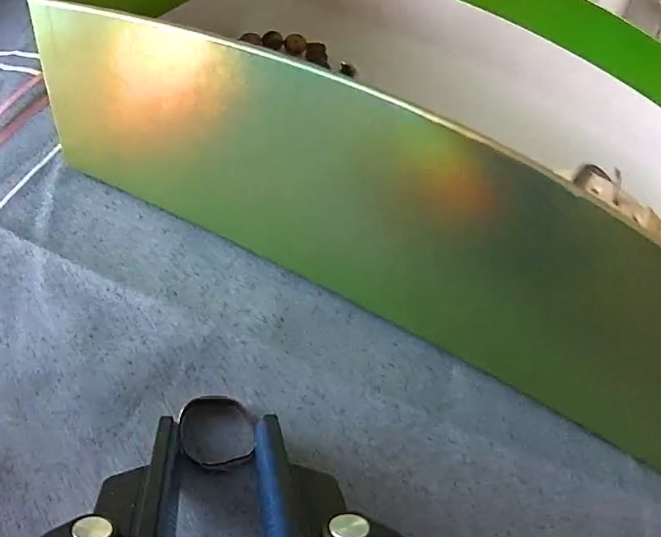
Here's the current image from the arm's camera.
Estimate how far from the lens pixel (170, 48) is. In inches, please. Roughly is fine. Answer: about 5 inches
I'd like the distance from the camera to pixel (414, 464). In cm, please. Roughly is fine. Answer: about 13 centimeters
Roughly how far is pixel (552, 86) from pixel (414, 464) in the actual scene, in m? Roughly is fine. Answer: about 0.23 meters
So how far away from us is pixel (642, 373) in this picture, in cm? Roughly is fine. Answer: about 12 centimeters
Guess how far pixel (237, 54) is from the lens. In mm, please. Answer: about 111 millimeters
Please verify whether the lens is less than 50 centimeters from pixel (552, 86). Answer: yes
